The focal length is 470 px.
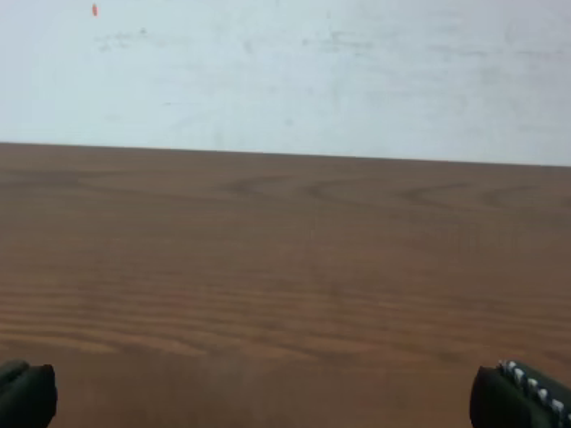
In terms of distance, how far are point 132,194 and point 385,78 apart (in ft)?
1.098

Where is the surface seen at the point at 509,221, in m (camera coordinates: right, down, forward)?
(0.236, 0.009, 0.504)

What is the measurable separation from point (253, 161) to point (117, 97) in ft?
0.630

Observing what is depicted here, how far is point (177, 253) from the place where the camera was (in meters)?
0.414

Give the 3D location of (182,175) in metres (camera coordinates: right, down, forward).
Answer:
(-0.121, -0.045, 0.550)

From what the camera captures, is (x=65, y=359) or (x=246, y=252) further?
(x=246, y=252)

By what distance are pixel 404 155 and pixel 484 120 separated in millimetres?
109

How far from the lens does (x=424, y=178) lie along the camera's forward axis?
583 millimetres

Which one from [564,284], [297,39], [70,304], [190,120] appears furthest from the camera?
[190,120]

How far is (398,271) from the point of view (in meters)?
0.416

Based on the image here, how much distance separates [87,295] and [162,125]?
31.1 centimetres

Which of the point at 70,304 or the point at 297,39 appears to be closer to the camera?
the point at 70,304

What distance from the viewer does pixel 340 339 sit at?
1.116 feet

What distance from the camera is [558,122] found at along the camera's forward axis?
0.620 m

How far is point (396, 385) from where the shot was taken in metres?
0.307

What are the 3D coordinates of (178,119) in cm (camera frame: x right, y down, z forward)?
(-14.0, -12.3, 60.8)

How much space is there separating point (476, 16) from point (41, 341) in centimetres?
55.7

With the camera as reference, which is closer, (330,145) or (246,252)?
(246,252)

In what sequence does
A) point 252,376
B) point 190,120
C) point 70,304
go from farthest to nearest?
point 190,120 > point 70,304 > point 252,376

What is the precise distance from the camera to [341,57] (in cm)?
57.4

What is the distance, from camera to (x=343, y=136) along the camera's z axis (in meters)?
0.625

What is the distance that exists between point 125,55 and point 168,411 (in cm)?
44.5

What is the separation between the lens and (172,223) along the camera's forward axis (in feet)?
1.508
